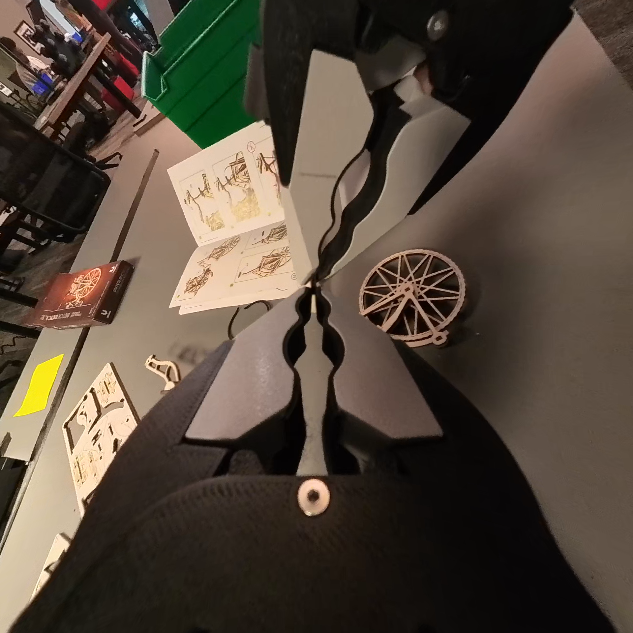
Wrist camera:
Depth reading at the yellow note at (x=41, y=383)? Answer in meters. 0.388 m from the camera.
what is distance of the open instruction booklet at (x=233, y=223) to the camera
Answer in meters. Estimated at 0.291 m.
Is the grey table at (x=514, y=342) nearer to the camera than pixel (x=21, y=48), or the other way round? I'd say the grey table at (x=514, y=342).
